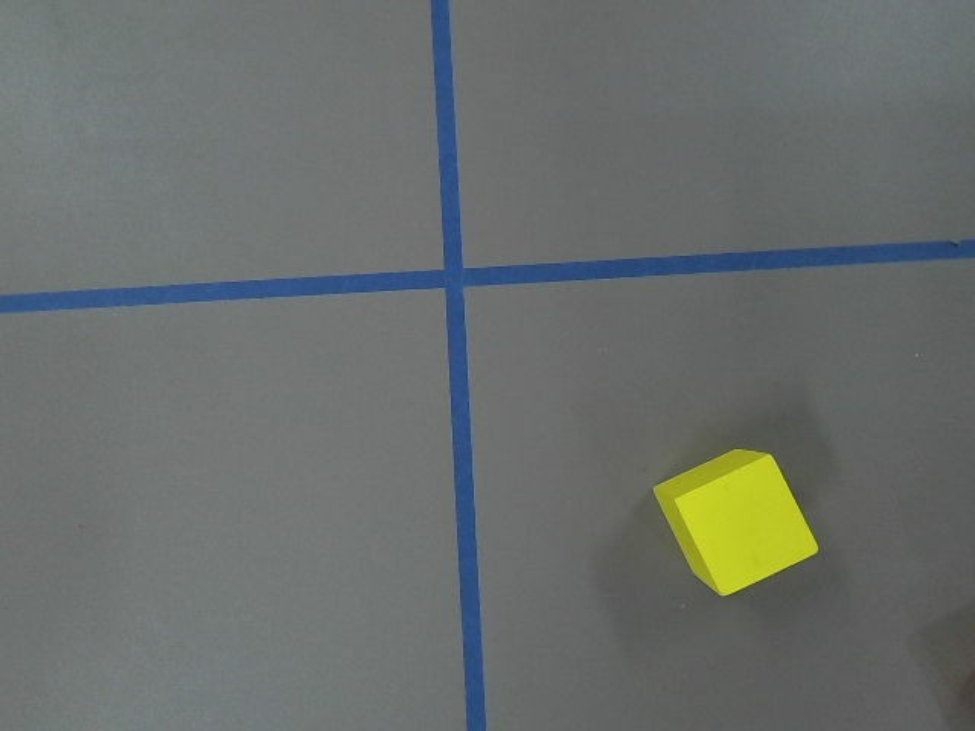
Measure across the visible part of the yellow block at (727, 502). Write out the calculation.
Real size ≈ 6.3 cm
Edge pixels: (707, 461), (765, 579)
Size in pixels = √((765 − 707)² + (579 − 461)²) = 131 px
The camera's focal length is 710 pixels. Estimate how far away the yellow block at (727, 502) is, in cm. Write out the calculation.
Depth = focal length × real size ÷ size in pixels = 710 × 6.3 ÷ 131 = 34.1 cm
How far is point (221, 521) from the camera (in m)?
0.377
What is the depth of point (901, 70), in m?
0.380
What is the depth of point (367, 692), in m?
0.369
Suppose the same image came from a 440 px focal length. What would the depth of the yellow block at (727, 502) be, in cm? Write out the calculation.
Depth = focal length × real size ÷ size in pixels = 440 × 6.3 ÷ 131 = 21.2 cm
